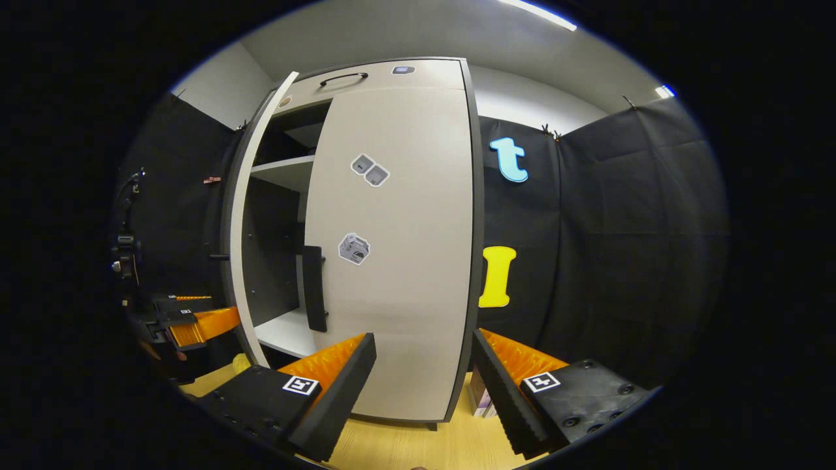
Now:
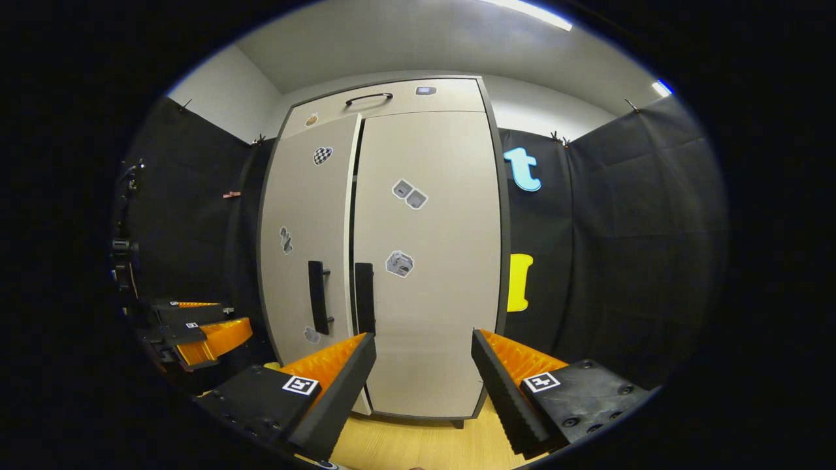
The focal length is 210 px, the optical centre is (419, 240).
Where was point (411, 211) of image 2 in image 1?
[369, 188]
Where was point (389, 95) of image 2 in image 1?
[364, 75]
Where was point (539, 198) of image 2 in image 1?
[526, 190]
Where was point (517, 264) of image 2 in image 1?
[498, 257]
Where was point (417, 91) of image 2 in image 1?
[394, 71]
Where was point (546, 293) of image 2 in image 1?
[530, 289]
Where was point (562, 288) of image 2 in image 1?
[546, 286]
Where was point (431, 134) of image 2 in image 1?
[402, 110]
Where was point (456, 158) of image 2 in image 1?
[427, 134]
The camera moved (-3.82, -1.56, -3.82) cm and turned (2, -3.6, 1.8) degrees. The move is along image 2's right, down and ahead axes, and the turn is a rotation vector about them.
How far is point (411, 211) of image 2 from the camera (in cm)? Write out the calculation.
Match in image 1: (369, 188)
Lens distortion: too large to triangulate
Depth by eye ≈ 32.1 cm
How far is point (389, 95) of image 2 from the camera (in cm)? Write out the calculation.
Match in image 1: (364, 75)
Lens distortion: too large to triangulate
Depth by eye ≈ 33.1 cm
